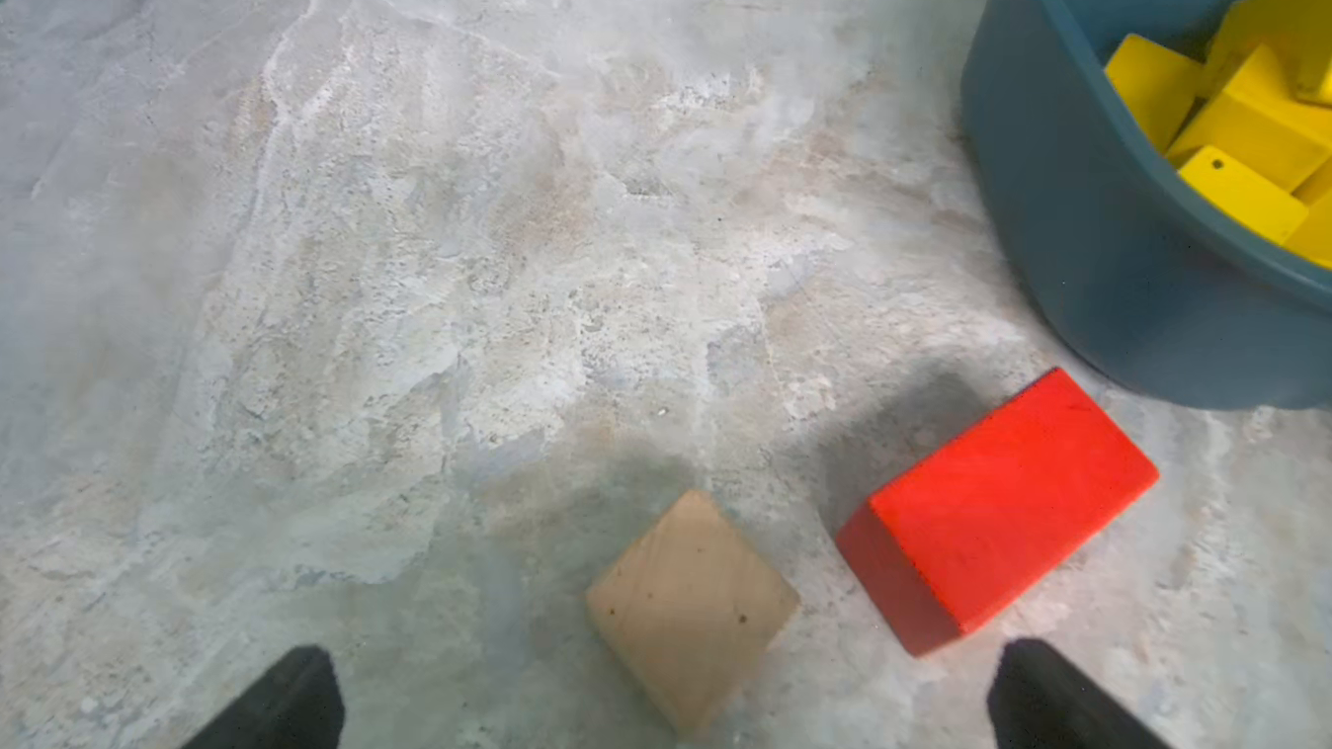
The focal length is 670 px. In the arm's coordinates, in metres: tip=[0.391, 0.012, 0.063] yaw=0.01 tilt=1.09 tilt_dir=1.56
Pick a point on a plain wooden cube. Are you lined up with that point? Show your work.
Plain wooden cube: at (689, 608)
Going straight down, the gripper lands at: (665, 678)
Offset right in the picture ≈ 0.004 m
Offset up in the picture ≈ 0.010 m
Picture right, in the arm's axes = (cos(yaw), sin(yaw)) = (cos(0.01), sin(0.01)) = (1.000, 0.010)
Picture up, in the arm's axes = (-sin(yaw), cos(yaw)) = (-0.010, 1.000)
Move = offset right · picture right + offset up · picture up = 0.004 · (1.000, 0.010) + 0.010 · (-0.010, 1.000) = (0.004, 0.010) m
Goal = tip + move = (0.391, 0.012) + (0.004, 0.010) = (0.395, 0.022) m
Length of the move = √(0.004² + 0.010²) = 0.011 m
Lined up (within 0.02 m)? 0.011 < 0.02, so yes
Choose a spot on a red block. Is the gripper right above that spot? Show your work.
Red block: at (997, 504)
Going straight down, the gripper lands at: (665, 678)
Offset right in the picture ≈ 0.065 m
Offset up in the picture ≈ 0.027 m
Picture right, in the arm's axes = (cos(yaw), sin(yaw)) = (cos(0.01), sin(0.01)) = (1.000, 0.010)
Picture up, in the arm's axes = (-sin(yaw), cos(yaw)) = (-0.010, 1.000)
Move = offset right · picture right + offset up · picture up = 0.065 · (1.000, 0.010) + 0.027 · (-0.010, 1.000) = (0.065, 0.028) m
Goal = tip + move = (0.391, 0.012) + (0.065, 0.028) = (0.456, 0.040) m
Length of the move = √(0.065² + 0.028²) = 0.071 m
Lined up (within 0.02 m)? 0.071 ≥ 0.02, so no
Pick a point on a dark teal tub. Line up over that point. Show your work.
Dark teal tub: at (1064, 175)
Going straight down, the gripper lands at: (665, 678)
Offset right in the picture ≈ 0.097 m
Offset up in the picture ≈ 0.098 m
Picture right, in the arm's axes = (cos(yaw), sin(yaw)) = (cos(0.01), sin(0.01)) = (1.000, 0.010)
Picture up, in the arm's axes = (-sin(yaw), cos(yaw)) = (-0.010, 1.000)
Move = offset right · picture right + offset up · picture up = 0.097 · (1.000, 0.010) + 0.098 · (-0.010, 1.000) = (0.096, 0.099) m
Goal = tip + move = (0.391, 0.012) + (0.096, 0.099) = (0.487, 0.111) m
Length of the move = √(0.096² + 0.099²) = 0.138 m
Lined up before moving (within 0.02 m)? 0.138 ≥ 0.02, so no
